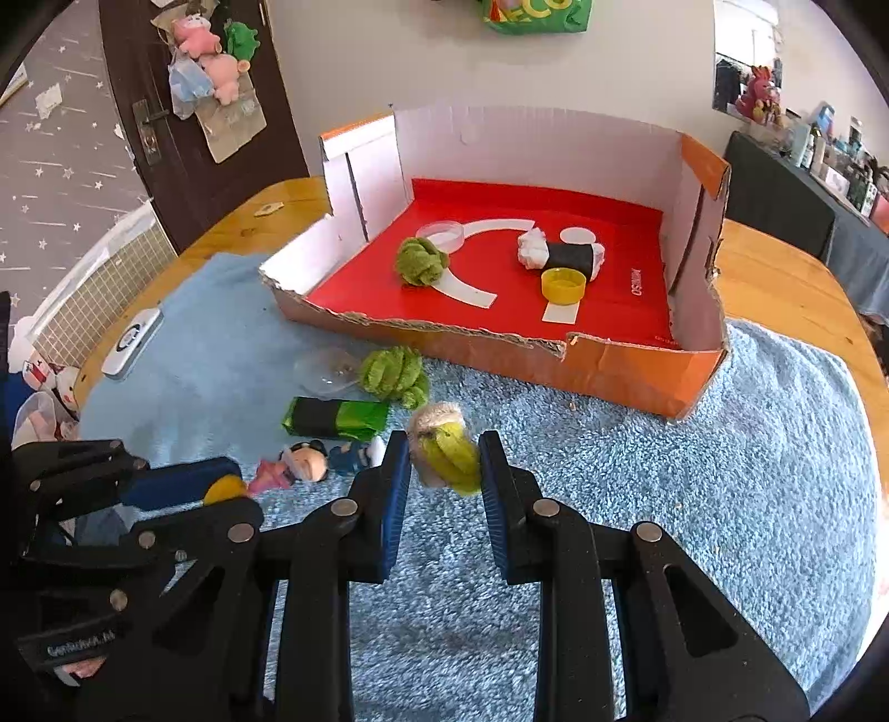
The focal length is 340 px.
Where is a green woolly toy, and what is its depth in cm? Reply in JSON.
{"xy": [421, 264], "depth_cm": 22.8}
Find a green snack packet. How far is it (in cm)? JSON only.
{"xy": [310, 417], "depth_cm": 17.3}
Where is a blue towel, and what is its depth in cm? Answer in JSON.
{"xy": [708, 472], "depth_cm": 12.8}
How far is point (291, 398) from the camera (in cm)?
19.8
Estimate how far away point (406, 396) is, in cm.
17.2
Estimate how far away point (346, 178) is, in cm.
26.3
